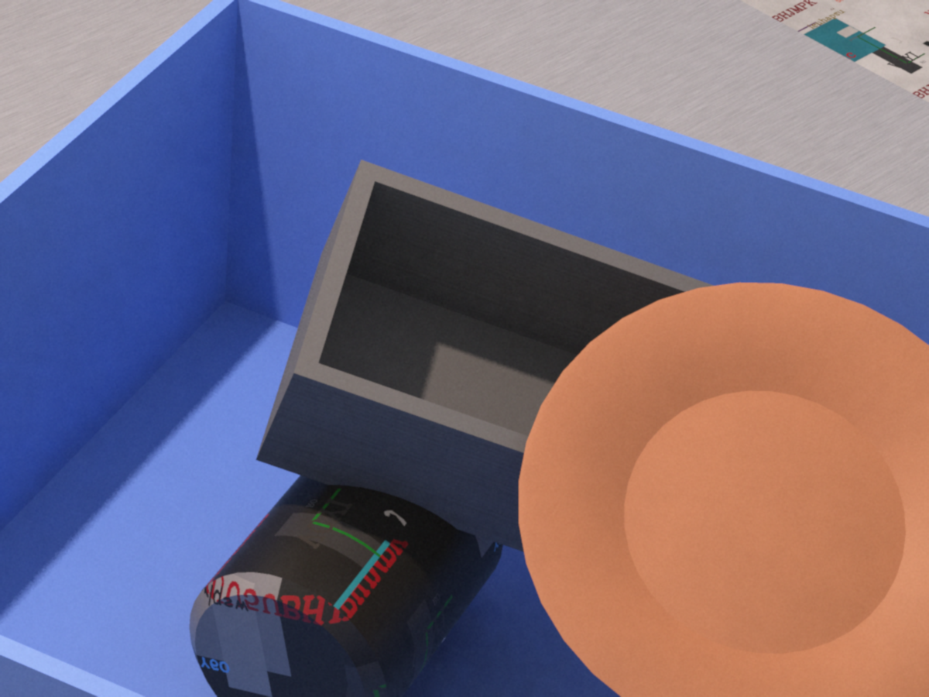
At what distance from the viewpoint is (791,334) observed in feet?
3.388

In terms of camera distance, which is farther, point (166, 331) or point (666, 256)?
point (166, 331)

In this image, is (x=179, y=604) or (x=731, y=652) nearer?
(x=731, y=652)

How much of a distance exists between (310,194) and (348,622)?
10.96 inches

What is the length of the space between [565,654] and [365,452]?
14.3cm

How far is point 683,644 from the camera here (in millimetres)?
983

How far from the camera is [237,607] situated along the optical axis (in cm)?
102.6

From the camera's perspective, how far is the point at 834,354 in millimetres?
1030

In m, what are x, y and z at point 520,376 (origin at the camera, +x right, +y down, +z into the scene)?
(0.023, 0.012, 1.110)

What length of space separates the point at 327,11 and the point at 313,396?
0.538 meters

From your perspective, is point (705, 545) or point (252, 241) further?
point (252, 241)

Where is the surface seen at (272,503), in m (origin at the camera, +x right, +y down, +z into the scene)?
(-0.083, 0.067, 1.178)

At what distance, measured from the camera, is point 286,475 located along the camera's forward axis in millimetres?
1193

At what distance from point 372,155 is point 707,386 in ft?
0.783

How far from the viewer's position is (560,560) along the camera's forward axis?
3.246ft

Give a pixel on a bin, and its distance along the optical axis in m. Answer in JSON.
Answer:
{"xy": [443, 341], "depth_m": 1.109}

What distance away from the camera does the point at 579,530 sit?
997 mm

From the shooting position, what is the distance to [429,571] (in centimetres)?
105.1
